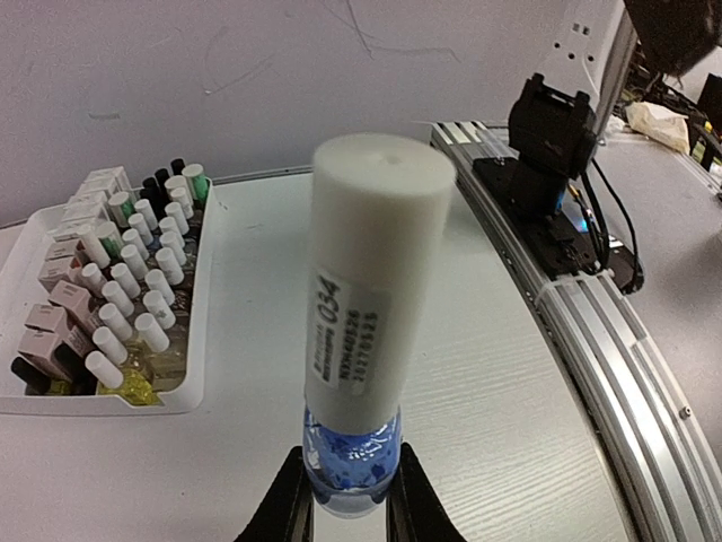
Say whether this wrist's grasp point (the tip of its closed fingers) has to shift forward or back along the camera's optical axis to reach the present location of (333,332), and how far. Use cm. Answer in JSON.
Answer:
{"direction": "back", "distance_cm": 4.8}

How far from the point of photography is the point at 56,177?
1.408ft

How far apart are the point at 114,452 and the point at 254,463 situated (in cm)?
11.7

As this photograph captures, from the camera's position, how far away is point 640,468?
21.2 cm

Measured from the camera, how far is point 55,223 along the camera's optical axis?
40.3cm

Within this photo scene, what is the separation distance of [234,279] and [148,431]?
0.164 m

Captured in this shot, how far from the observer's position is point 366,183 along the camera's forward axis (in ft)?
0.111

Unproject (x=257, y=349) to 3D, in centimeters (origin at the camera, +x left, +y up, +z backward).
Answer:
(7.7, -7.0, -30.8)

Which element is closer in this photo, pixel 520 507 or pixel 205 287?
pixel 520 507

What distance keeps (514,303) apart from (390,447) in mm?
312

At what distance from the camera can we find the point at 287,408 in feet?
0.895

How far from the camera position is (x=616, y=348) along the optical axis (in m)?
0.287

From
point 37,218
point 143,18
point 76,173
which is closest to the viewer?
point 143,18

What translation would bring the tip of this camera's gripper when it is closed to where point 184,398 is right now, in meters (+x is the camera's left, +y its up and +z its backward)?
(0.121, -0.045, -0.159)

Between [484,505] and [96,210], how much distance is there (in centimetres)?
41.6

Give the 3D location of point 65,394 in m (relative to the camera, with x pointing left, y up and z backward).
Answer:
(0.227, -0.104, -0.236)

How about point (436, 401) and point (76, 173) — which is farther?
point (76, 173)

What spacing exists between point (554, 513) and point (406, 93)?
19.28 inches

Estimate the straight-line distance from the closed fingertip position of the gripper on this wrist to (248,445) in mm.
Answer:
191

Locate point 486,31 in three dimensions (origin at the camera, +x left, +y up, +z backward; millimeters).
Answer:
(-181, 309, -424)

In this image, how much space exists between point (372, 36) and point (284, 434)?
434 millimetres

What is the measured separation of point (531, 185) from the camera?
368 mm

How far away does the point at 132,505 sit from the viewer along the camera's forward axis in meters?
0.210

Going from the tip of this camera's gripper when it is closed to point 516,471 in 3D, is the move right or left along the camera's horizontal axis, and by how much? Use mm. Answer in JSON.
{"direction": "right", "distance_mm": 120}

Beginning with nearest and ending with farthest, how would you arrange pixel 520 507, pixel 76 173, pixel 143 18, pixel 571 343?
pixel 520 507
pixel 571 343
pixel 143 18
pixel 76 173

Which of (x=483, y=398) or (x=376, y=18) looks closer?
(x=483, y=398)

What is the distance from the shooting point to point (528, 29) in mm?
427
